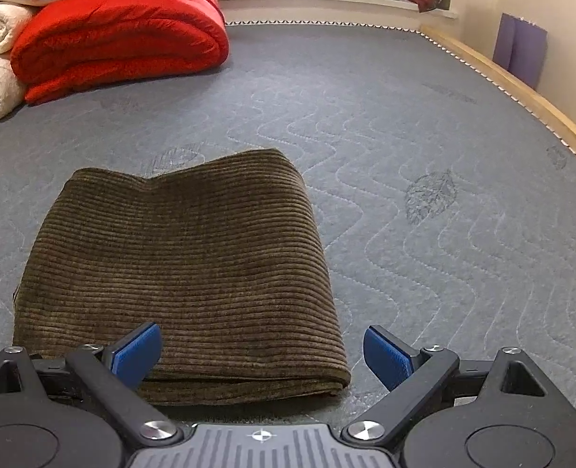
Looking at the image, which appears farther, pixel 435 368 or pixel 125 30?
pixel 125 30

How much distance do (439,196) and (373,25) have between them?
3.986 feet

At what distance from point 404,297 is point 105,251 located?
333 millimetres

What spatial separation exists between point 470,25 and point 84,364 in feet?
6.326

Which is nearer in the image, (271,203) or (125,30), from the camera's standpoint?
(271,203)

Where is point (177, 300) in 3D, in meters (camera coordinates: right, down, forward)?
(-0.100, 0.060, 0.306)

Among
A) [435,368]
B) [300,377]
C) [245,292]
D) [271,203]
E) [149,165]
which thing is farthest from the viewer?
[149,165]

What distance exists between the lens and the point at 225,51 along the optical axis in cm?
83.3

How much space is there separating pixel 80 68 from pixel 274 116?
0.565 meters

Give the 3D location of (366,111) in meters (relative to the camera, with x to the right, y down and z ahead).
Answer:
(0.171, -0.261, 0.711)

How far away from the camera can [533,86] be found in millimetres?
1150

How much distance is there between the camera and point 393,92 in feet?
2.638

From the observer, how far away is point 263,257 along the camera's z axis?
0.332 meters

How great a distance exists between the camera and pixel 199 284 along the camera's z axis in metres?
0.321

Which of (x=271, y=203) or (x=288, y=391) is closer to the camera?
(x=288, y=391)

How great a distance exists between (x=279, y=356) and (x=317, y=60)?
0.917m

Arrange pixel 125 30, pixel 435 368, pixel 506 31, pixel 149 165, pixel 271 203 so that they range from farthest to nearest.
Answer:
pixel 506 31
pixel 125 30
pixel 149 165
pixel 271 203
pixel 435 368

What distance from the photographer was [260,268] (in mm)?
324

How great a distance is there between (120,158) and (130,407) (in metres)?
0.587

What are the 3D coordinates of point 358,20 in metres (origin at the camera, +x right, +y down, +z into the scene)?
(0.325, -0.940, 1.326)

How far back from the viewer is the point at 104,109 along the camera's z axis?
0.703 metres

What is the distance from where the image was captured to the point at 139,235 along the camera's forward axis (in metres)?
0.359

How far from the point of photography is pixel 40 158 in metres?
0.561
